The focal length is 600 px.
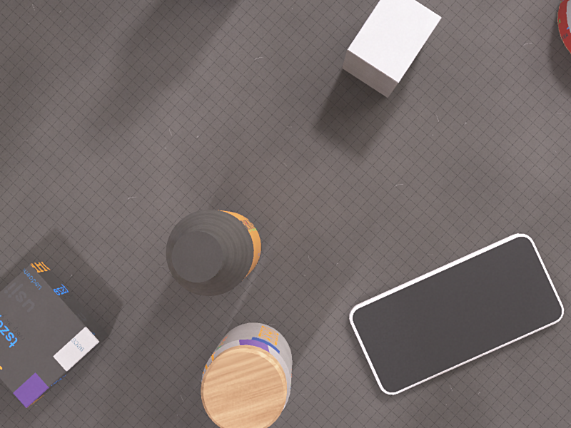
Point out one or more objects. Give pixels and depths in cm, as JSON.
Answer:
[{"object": "block", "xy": [389, 43], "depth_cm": 44.0}, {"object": "box", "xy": [42, 333], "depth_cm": 47.1}, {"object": "bottle", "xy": [213, 251], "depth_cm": 34.8}, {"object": "jar", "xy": [248, 377], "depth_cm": 39.8}]

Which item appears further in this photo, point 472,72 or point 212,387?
point 472,72

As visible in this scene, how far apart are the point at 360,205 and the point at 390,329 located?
10.3cm

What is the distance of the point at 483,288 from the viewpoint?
0.480 m

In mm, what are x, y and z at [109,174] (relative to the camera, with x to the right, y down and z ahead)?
(-147, -33, 497)

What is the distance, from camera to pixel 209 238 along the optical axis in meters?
0.348

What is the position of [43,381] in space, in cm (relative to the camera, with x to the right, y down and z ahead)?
(-19.1, 13.2, 47.0)

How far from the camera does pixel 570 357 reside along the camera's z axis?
1.595ft

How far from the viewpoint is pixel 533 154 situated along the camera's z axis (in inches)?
19.25

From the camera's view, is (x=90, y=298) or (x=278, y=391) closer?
(x=278, y=391)

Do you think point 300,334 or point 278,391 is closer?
point 278,391

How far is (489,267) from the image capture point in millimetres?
481

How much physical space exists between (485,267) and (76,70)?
0.374 meters

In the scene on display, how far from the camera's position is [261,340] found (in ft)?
1.388

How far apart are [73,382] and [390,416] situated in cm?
26.4

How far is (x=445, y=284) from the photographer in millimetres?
481

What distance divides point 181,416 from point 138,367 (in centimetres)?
5.3

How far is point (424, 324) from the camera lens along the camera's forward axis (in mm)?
481
